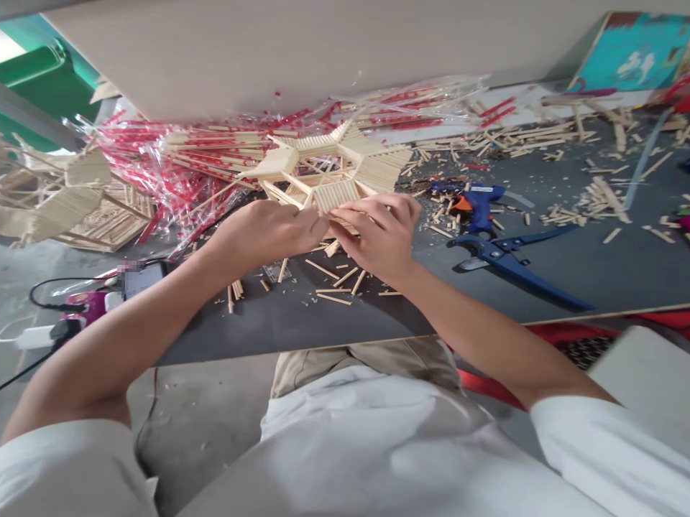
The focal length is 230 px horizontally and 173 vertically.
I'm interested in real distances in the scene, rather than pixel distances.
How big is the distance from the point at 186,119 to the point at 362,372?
0.740 m

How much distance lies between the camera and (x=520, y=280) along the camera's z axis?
0.354 m

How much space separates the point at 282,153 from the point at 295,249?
22.3 centimetres

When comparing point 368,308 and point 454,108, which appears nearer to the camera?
point 368,308

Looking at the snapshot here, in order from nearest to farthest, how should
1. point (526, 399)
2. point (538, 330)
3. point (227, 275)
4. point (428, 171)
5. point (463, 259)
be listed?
point (227, 275) < point (526, 399) < point (463, 259) < point (428, 171) < point (538, 330)

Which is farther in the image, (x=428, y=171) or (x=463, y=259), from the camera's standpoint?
(x=428, y=171)

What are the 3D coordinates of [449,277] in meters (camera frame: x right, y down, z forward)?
(0.157, 0.041, 0.370)

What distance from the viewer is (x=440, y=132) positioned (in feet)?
1.559

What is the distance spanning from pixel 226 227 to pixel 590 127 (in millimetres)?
682

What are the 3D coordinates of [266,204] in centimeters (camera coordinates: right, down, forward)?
(-7.0, -6.2, 19.2)

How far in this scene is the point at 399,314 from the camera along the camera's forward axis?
0.337 m

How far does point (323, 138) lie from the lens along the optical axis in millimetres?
340

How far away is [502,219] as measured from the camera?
15.91 inches

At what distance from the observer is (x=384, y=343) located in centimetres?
38.5

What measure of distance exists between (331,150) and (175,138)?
367 mm

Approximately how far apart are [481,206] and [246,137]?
46.9 cm

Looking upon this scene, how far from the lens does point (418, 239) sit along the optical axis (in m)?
0.388

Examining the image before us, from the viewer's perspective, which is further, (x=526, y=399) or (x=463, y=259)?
(x=463, y=259)

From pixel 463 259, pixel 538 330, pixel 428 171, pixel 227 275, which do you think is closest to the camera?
pixel 227 275

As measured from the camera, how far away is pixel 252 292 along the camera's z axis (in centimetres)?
34.4

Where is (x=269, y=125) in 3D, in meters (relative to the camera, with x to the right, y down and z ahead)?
(-0.158, -0.364, 0.453)

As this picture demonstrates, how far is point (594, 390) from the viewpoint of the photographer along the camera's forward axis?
0.830 feet

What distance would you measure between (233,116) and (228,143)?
86mm
